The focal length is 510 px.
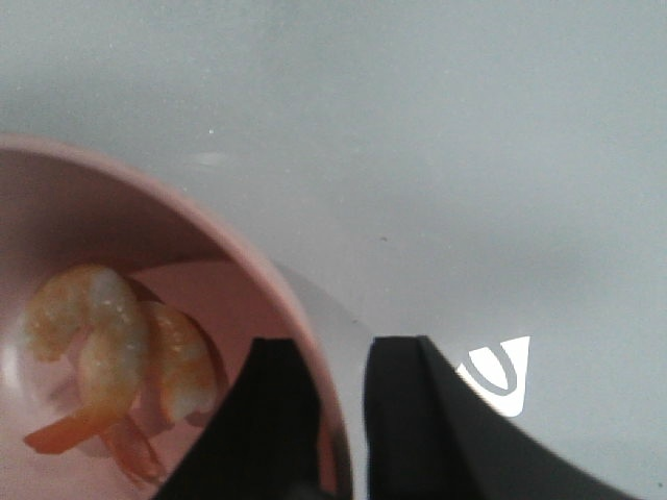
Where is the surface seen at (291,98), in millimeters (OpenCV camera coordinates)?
(-11, -41, 151)

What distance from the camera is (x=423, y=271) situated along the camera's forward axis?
155 mm

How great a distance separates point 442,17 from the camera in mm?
148

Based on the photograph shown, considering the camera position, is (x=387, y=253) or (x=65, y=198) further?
(x=387, y=253)

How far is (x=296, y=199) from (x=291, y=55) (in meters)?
0.042

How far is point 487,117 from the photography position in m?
0.149

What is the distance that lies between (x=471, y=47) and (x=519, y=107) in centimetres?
2.2

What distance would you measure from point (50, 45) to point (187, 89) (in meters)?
0.043

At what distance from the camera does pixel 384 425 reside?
0.083 m

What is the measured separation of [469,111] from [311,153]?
0.048 m

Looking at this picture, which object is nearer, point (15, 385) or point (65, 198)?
point (65, 198)

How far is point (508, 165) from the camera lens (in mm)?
150

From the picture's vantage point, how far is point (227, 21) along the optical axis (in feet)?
0.495

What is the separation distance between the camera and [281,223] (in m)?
0.155

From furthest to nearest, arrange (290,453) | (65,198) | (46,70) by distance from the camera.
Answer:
1. (46,70)
2. (65,198)
3. (290,453)

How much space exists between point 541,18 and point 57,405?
18.5 cm

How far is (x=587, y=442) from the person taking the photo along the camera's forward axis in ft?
0.514

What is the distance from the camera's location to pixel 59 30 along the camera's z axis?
0.154 metres

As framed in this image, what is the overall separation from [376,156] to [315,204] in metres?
0.023

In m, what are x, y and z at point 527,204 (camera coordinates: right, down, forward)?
(0.058, -0.010, 0.151)

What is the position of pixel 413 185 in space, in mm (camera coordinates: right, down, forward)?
(25, -15, 153)

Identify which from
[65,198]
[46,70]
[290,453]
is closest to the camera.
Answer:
[290,453]
